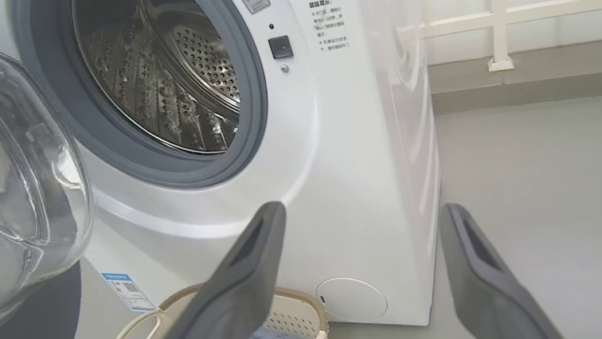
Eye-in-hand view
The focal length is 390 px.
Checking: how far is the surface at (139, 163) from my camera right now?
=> 59.5 cm
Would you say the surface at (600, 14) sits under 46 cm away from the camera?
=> No
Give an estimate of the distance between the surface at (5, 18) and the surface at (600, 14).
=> 143.7 cm
